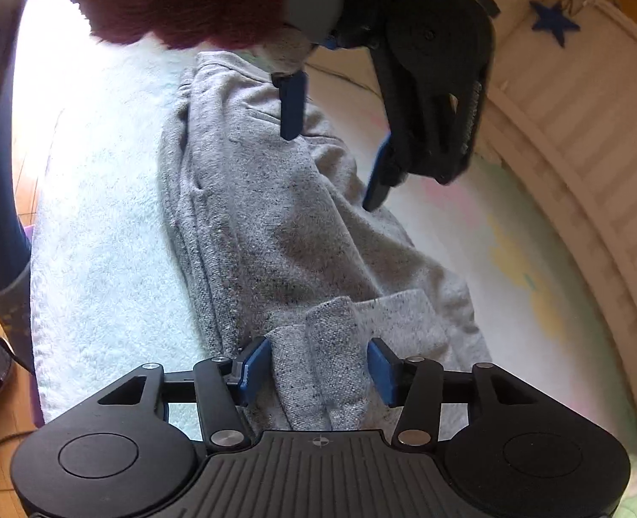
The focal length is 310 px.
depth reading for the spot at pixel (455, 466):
4.5 cm
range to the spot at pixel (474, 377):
7.9 cm
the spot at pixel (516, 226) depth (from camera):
69.9 cm
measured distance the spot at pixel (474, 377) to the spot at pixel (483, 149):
121.7 cm
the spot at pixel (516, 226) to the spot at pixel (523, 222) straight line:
14.0 cm
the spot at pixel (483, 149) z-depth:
104.7 cm
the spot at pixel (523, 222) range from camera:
79.6 cm
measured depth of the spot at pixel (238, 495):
4.1 cm
